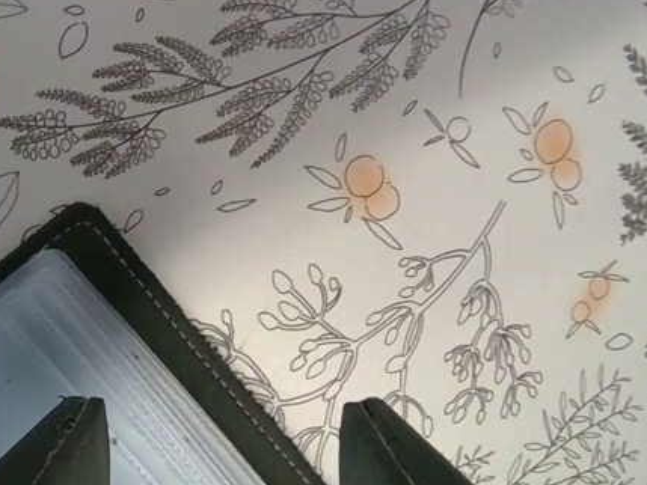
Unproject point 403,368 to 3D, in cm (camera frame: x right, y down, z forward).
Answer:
(1.9, 3.1, 17.2)

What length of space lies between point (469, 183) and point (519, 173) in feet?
0.051

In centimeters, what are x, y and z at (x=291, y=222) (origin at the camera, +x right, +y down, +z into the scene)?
(-0.8, -0.5, 15.4)

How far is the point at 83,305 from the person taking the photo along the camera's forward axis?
0.422 ft

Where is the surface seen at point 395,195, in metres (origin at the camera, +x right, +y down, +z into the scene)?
(0.017, -0.012, 0.166)

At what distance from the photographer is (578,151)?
0.189 metres

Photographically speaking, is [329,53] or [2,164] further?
[329,53]

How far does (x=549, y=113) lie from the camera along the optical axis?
0.183 metres

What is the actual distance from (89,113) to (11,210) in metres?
0.026

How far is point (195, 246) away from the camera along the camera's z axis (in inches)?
5.70

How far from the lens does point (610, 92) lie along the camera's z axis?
192mm

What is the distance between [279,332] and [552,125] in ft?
0.304

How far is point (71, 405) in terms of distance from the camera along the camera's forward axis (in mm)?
85

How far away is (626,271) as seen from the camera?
0.658 feet

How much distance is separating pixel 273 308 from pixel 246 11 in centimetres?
6.9

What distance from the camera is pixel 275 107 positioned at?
0.149 metres

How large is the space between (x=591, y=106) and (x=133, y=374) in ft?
0.462

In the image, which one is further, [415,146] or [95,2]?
[415,146]

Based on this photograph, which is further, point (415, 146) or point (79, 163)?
point (415, 146)

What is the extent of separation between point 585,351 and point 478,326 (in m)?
0.037

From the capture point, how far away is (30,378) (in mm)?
124
